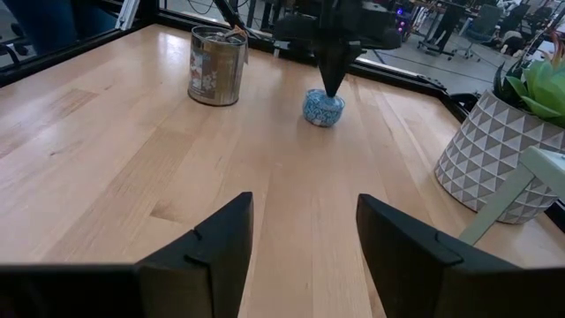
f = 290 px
Pixel (112, 27) sits sixty-two centimetres from the camera.
Seen from the camera, pixel (386, 277) lies at a depth of eight centimetres.
Comparing how far pixel (244, 147) and pixel (331, 87) are from the camera, the farther is pixel (331, 87).
The segment joining pixel (330, 59) and pixel (386, 277) has a length of thirty-eight centimetres.
